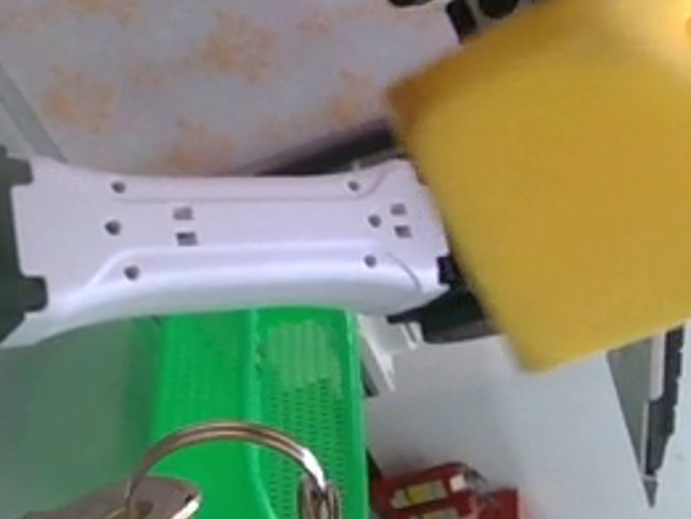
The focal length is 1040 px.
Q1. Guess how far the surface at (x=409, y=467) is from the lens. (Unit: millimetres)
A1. 4440mm

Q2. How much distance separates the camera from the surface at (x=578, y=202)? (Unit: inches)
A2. 2.8in

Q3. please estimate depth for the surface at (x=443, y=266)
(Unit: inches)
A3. 18.4in

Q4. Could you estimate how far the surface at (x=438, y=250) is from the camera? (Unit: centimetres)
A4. 46.9cm

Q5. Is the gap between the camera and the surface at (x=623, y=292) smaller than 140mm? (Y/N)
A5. Y

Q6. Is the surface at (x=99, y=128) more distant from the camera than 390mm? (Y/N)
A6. Y

